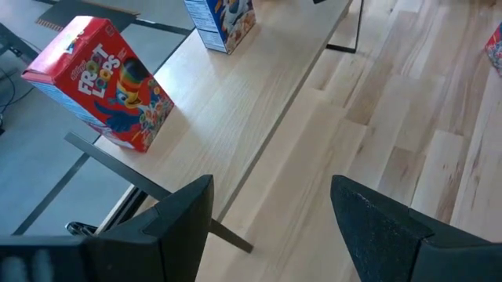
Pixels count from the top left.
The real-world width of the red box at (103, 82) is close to 8.0 centimeters.
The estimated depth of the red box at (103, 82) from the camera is 22.2 centimeters.
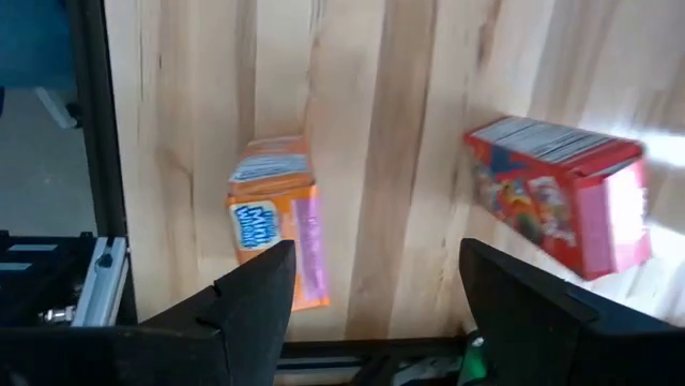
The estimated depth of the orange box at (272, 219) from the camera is 15.5 centimeters.
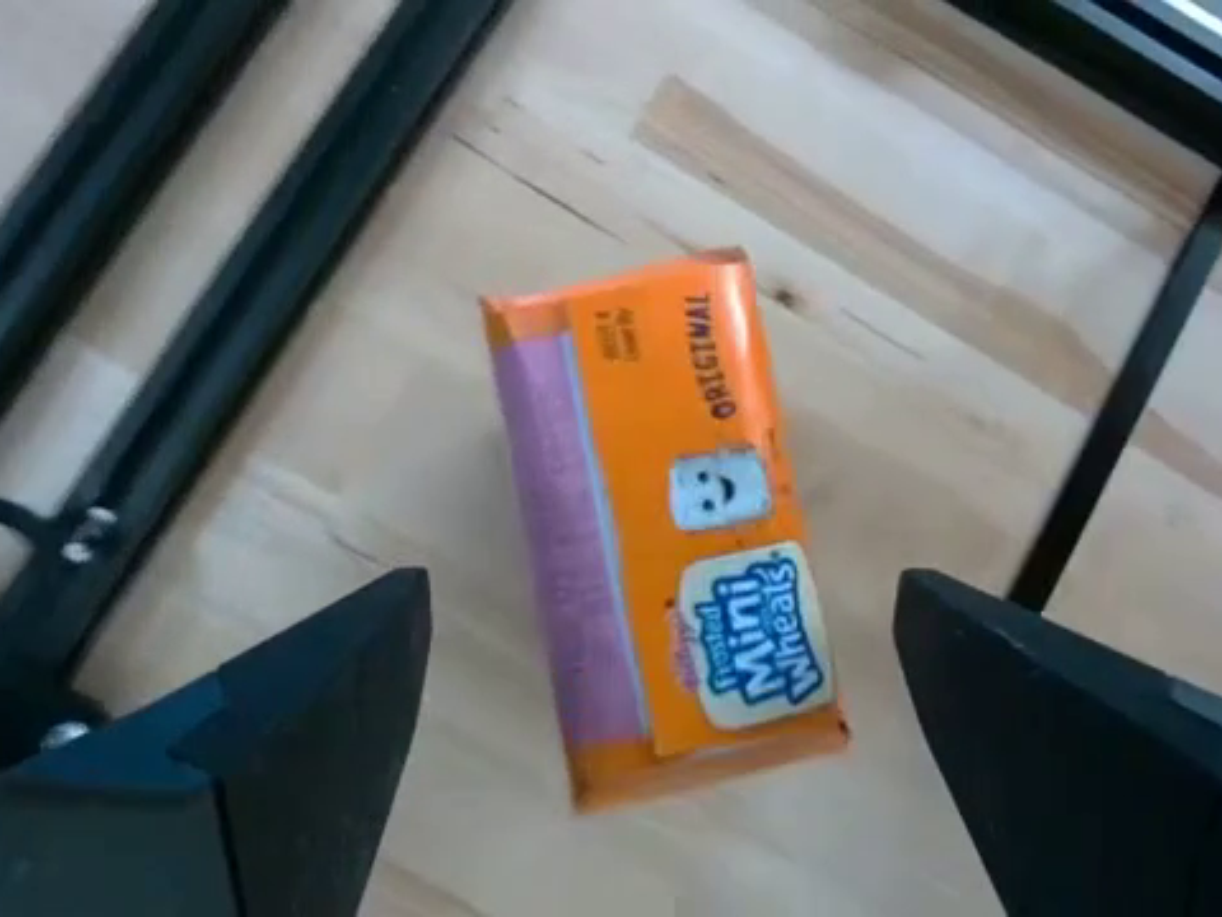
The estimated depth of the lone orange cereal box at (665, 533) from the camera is 11.1 centimeters.
